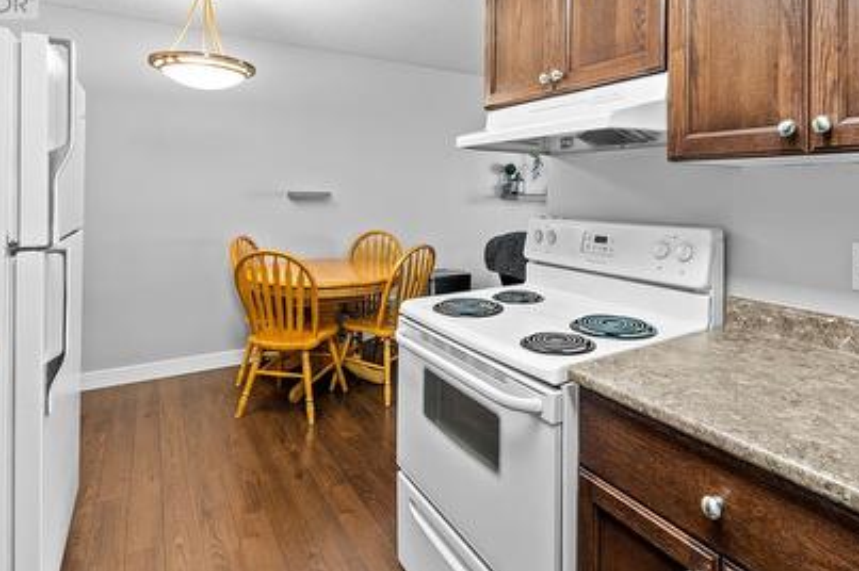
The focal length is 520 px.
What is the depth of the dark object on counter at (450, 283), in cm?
416.2
